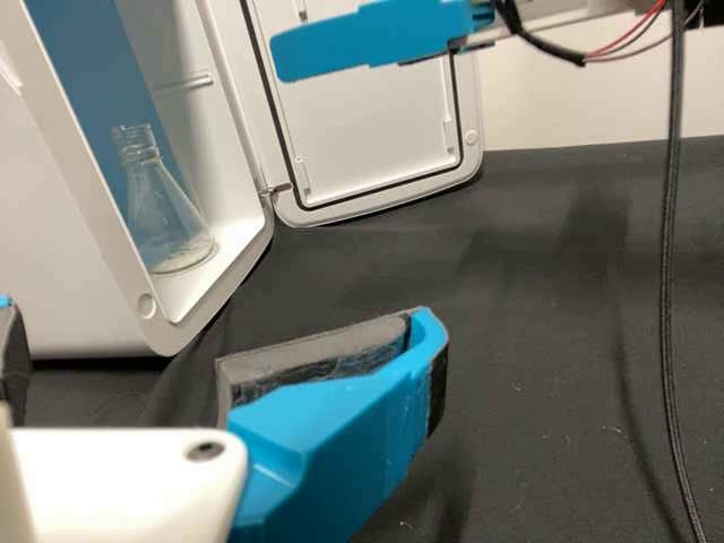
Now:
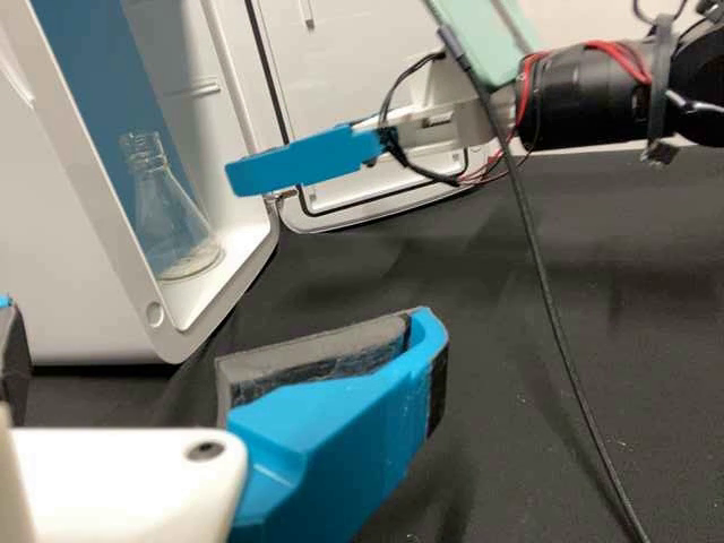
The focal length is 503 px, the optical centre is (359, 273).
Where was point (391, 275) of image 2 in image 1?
[386, 267]
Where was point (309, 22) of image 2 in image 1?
[302, 13]
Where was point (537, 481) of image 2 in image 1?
[532, 468]
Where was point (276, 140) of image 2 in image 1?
[270, 133]
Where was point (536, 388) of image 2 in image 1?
[531, 377]
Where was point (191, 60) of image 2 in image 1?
[184, 52]
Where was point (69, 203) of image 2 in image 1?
[58, 192]
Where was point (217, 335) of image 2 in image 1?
[211, 328]
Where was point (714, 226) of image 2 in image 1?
[709, 217]
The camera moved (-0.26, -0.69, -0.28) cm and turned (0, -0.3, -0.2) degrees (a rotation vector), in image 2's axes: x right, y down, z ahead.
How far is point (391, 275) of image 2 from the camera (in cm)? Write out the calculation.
Same point in image 1: (386, 267)
Lens distortion: small
Without the rotation = (386, 267) rotated by (0, 0.3, 0.2) degrees = (389, 267)
Shift in y = 267 - 275 = -8 px, too small to triangulate
Depth ≈ 49.0 cm
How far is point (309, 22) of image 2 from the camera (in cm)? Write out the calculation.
Same point in image 1: (302, 13)
Lens distortion: small
Without the rotation = (302, 13) rotated by (0, 0.3, 0.2) degrees = (306, 13)
Shift in y = 13 - 22 = -9 px, too small to triangulate
Depth ≈ 52.1 cm
